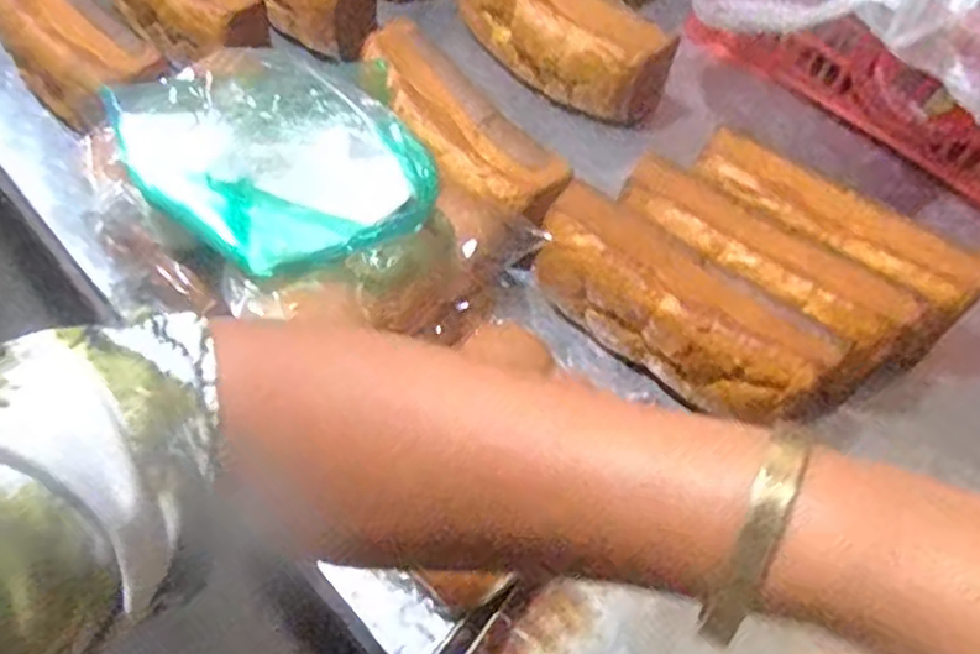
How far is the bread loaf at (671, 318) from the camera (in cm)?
57.0
